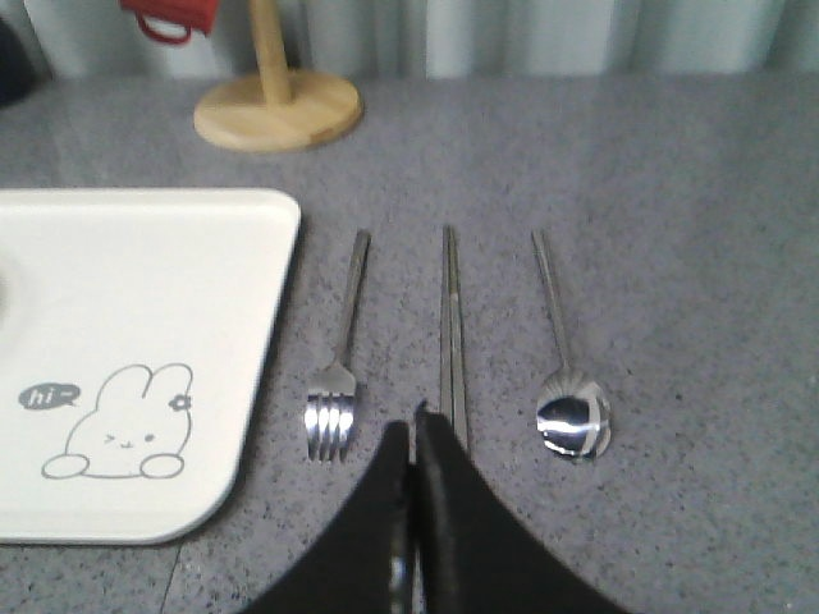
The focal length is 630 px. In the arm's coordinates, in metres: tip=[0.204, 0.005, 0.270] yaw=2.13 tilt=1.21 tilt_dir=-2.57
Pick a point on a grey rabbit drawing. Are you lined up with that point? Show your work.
Grey rabbit drawing: pixel (135, 434)
Spot straight below the gripper: below the image
Offset right in the image: about -0.147 m
Offset up in the image: about 0.126 m
Image right, in the arm's axes = (cos(yaw), sin(yaw)) = (cos(2.13), sin(2.13)) = (-0.531, 0.848)
Image up, in the arm's axes = (-sin(yaw), cos(yaw)) = (-0.848, -0.531)
Move = offset right * image right + offset up * image up = -0.147 * (-0.531, 0.848) + 0.126 * (-0.848, -0.531) = (-0.029, -0.192) m
New position = tip + move = (0.204, 0.005) + (-0.029, -0.192) = (0.175, -0.187) m
Length of the move = sqrt((-0.029)^2 + (-0.192)^2) = 0.194 m
Lined up (within 0.02 m)? 0.194 >= 0.02, so no
